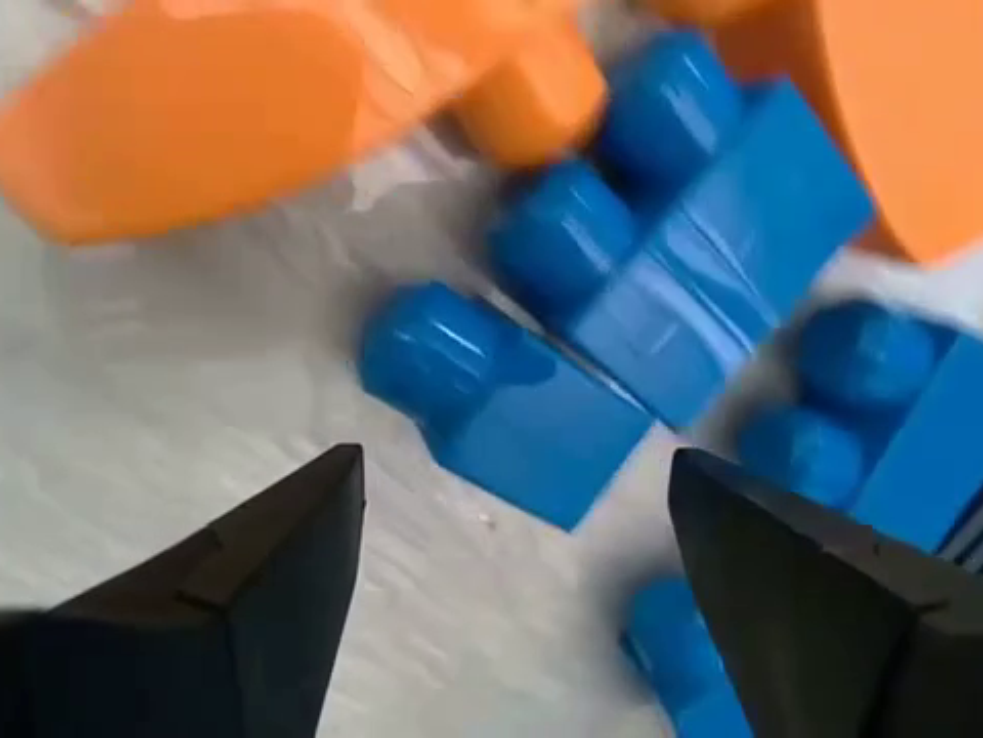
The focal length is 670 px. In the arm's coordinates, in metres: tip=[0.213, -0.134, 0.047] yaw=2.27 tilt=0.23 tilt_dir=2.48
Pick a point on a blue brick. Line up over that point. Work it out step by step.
Blue brick: pixel (504, 413)
Going straight down, the gripper lands at: (486, 425)
Offset right in the image ≈ 0.004 m
Offset up in the image ≈ 0.002 m
Image right, in the arm's axes = (cos(yaw), sin(yaw)) = (cos(2.27), sin(2.27)) = (-0.644, 0.765)
Image up, in the arm's axes = (-sin(yaw), cos(yaw)) = (-0.765, -0.644)
Move = offset right * image right + offset up * image up = 0.004 * (-0.644, 0.765) + 0.002 * (-0.765, -0.644) = (-0.004, 0.002) m
New position = tip + move = (0.213, -0.134) + (-0.004, 0.002) = (0.209, -0.132) m
Distance to move = sqrt((-0.004)^2 + 0.002^2) = 0.004 m
Already lined up (within 0.02 m)? 0.004 < 0.02, so yes
